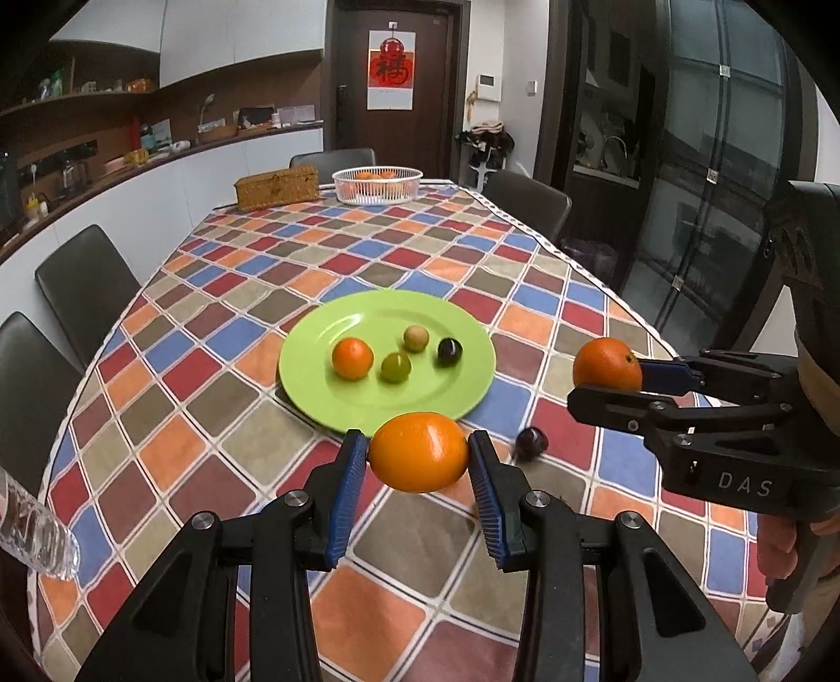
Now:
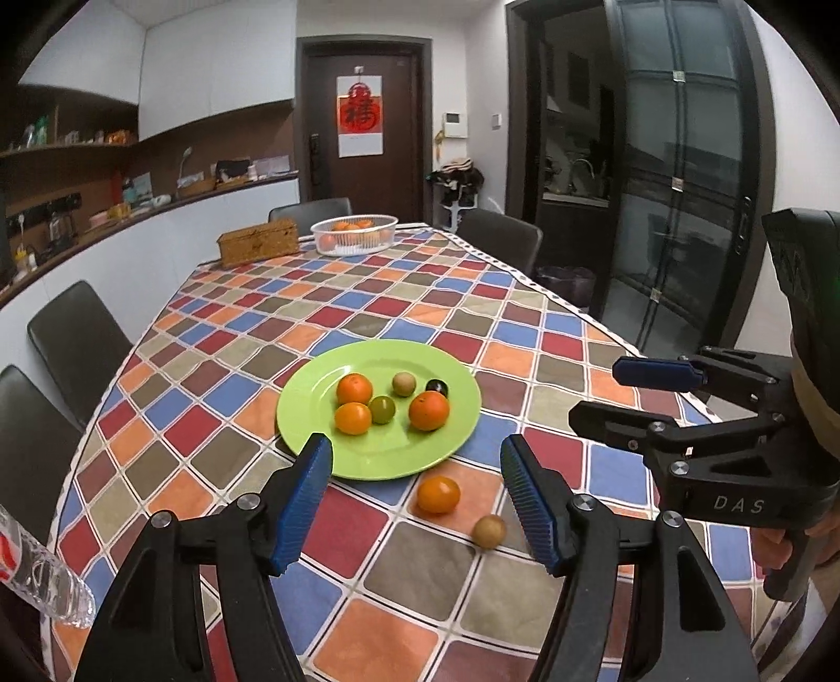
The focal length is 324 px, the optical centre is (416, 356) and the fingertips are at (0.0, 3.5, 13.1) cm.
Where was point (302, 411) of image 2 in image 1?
[306, 359]
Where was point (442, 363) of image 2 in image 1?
[458, 320]
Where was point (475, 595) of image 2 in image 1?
[469, 574]
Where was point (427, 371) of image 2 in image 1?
[441, 327]
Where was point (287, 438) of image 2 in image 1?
[287, 385]
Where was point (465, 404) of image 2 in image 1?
[479, 366]
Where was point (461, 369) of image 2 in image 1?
[478, 328]
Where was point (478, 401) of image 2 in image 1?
[492, 364]
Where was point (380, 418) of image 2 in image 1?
[387, 371]
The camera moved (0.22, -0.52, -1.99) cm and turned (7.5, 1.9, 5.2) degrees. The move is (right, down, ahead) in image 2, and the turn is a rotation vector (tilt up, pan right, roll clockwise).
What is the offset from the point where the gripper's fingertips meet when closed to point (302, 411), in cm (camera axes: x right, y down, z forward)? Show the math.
Match in image 1: (306, 359)
Lens distortion: small
With the camera's turn undone = (306, 359) rotated by (-7.5, -1.9, -5.2) degrees = (295, 413)
Disparity in x = 295 − 302 = -7 px, too small to triangulate
Estimated depth ≈ 33.1 cm
Right of the camera ≈ -12.3 cm
Down from the camera ≈ 5.9 cm
Offset = (right, down, depth) − fingertips = (-12.3, 5.9, 33.1) − (0.0, 3.5, 13.1) = (-12.3, 2.4, 20.0) cm
Would the fingertips close on that exact spot? no
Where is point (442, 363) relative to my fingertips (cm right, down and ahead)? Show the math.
Match in image 1: (458, 320)
Lens distortion: small
With the camera's turn undone = (458, 320) rotated by (-7.5, -1.9, -5.2) degrees = (445, 359)
Disparity in y = 359 − 363 = -4 px, too small to triangulate
Estimated depth ≈ 39.6 cm
Right of the camera = (x − centre x) × depth ÷ focal length = (442 − 416) × 39.6 ÷ 324 = 3.2 cm
Down from the camera = (y − centre y) × depth ÷ focal length = (363 − 356) × 39.6 ÷ 324 = 0.9 cm
Offset = (right, down, depth) − fingertips = (3.2, 0.9, 39.6) − (0.0, 3.5, 13.1) = (3.2, -2.6, 26.5) cm
Would the fingertips close on that exact spot? no
